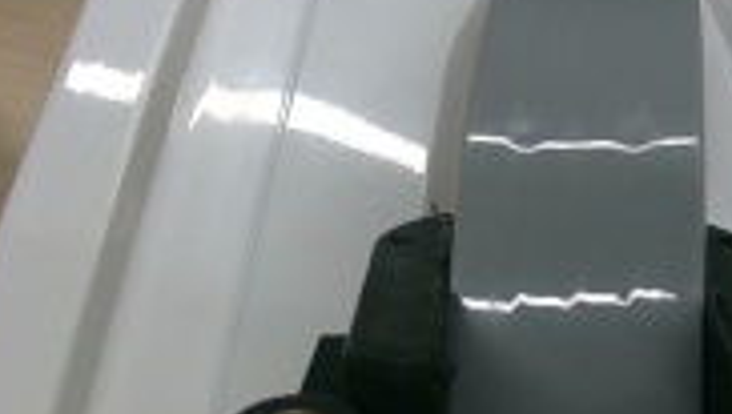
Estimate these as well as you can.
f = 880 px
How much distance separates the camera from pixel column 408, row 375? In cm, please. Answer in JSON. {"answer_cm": 7.5}
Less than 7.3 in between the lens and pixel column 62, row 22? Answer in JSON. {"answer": false}
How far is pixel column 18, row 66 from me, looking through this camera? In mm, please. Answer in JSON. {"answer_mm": 334}
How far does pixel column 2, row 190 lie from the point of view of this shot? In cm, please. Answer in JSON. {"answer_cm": 31.0}
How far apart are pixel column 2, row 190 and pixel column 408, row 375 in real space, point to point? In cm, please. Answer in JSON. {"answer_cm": 26.7}
